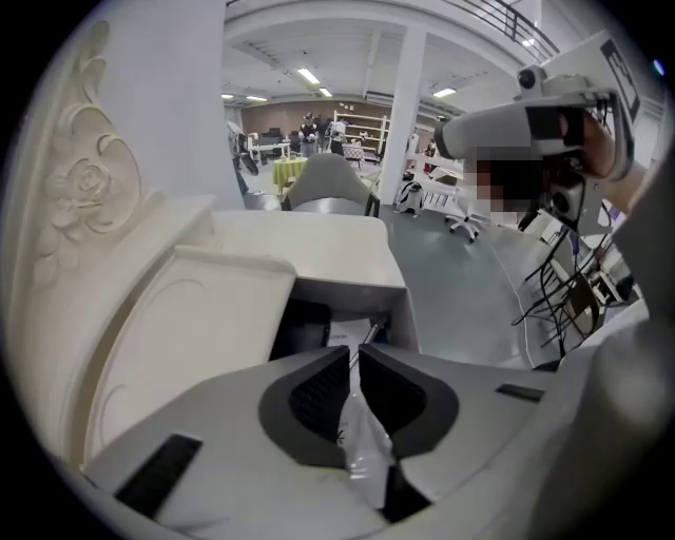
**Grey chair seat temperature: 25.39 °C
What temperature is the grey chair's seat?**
25.39 °C

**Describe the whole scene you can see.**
A gripper's dark jaws hold a clear plastic item above an open compartment in a cream-coloured piece of furniture with carved floral decoration. Behind it are a grey chair and a large bright room with white pillars, tables and a few people in the distance. On the right, another white and grey device is held by someone's hand.

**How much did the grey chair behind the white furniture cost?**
I can't tell its price from a photo.

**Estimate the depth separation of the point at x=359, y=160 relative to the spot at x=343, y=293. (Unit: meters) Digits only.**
3.44

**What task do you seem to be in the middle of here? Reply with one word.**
Tidying

